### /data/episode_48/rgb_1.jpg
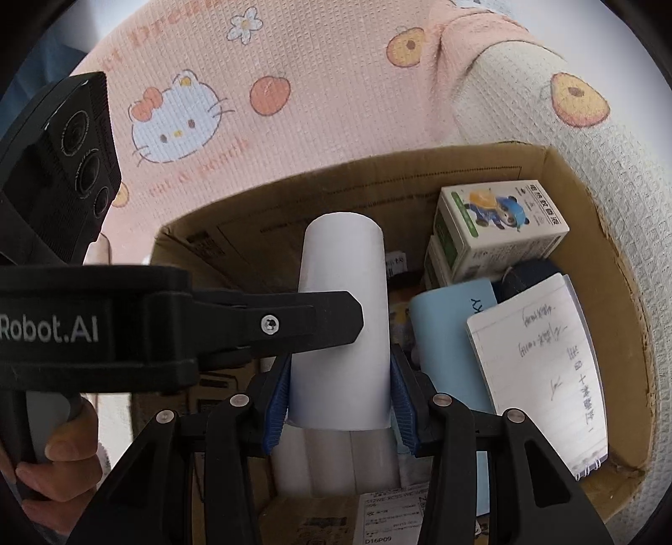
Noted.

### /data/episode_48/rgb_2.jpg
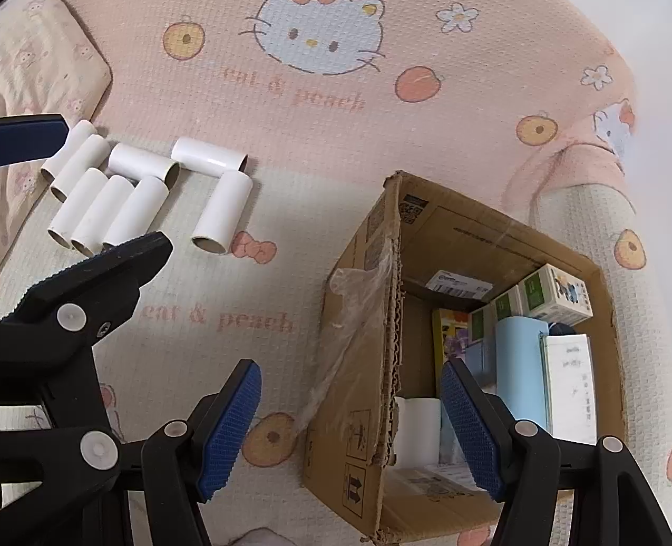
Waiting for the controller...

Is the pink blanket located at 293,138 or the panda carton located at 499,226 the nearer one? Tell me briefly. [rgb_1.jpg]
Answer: The panda carton is closer to the camera.
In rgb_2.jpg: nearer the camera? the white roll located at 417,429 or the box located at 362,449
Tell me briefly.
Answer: The box is in front.
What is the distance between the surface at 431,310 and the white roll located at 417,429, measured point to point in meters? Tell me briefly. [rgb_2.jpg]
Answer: The distance is about 0.146 m.
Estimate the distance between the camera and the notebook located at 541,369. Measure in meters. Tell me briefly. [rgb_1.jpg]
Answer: Approximately 0.094 m.
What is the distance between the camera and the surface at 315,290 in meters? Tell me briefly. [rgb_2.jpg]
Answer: Maybe 0.370 m.
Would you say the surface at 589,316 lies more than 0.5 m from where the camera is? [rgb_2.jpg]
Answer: No.
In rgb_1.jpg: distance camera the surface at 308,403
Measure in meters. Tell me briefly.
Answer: 0.095 m.
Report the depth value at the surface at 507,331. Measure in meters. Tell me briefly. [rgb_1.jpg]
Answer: Looks like 0.108 m.
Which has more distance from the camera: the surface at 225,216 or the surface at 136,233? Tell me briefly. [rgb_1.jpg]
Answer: That's the surface at 136,233.
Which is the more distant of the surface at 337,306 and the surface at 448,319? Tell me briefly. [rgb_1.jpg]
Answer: My answer is the surface at 448,319.
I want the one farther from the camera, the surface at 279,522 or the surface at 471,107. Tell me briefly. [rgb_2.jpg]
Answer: The surface at 471,107 is deeper.
